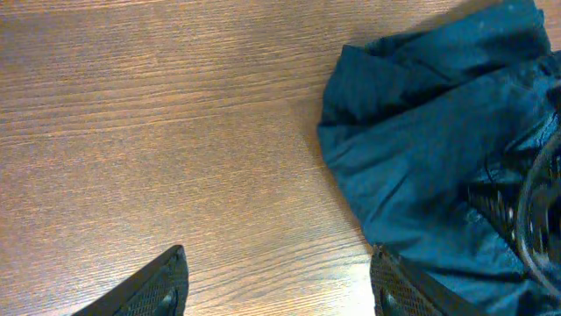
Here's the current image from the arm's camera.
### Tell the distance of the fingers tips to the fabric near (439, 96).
0.241 m.

